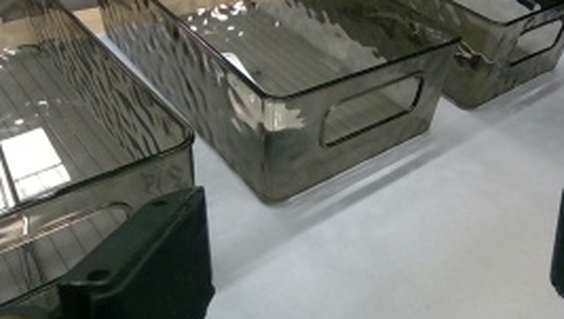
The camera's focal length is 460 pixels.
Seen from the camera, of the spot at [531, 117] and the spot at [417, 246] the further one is the spot at [531, 117].
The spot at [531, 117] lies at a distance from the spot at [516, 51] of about 6cm.
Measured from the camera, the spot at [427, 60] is 28cm away.
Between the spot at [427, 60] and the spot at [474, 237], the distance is 11cm.
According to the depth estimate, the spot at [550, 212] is 28cm from the camera.
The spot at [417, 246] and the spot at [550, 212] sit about 10cm from each other.
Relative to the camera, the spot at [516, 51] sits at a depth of 36cm.
